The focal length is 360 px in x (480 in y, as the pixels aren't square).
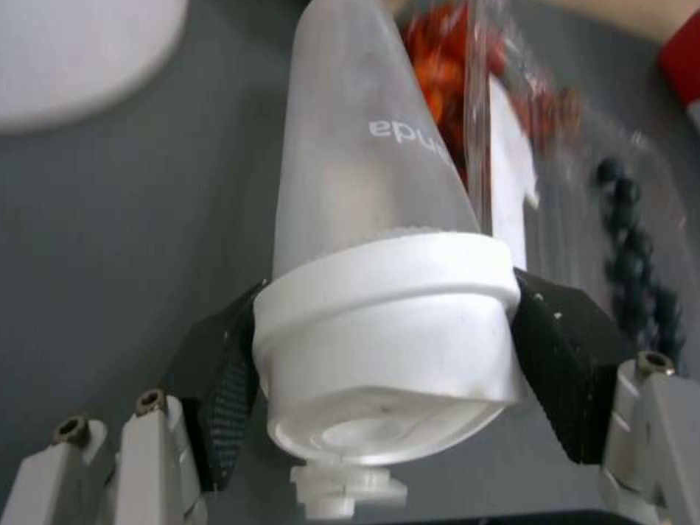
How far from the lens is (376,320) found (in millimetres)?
88

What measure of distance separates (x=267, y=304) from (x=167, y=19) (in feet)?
0.551

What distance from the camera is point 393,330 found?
88 millimetres

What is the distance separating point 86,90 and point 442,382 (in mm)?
189

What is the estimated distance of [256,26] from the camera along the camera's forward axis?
0.243 metres

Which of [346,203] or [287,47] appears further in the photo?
[287,47]

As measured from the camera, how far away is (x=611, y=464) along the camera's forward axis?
0.087 meters

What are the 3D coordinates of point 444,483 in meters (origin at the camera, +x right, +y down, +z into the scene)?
(0.046, 0.081, 0.174)

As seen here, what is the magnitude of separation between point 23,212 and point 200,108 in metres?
0.090

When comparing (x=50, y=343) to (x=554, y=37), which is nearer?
(x=50, y=343)

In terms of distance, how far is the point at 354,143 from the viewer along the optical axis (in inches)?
5.01

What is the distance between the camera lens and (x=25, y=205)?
15.5 cm

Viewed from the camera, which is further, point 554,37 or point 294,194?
point 554,37

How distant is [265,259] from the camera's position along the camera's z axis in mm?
183

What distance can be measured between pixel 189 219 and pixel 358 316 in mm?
123

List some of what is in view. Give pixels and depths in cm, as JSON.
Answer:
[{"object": "white lid", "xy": [388, 328], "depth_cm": 8.8}]

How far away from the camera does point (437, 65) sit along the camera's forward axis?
26.7 cm

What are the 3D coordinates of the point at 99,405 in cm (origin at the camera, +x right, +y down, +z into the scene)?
(-9.8, 4.2, 13.8)
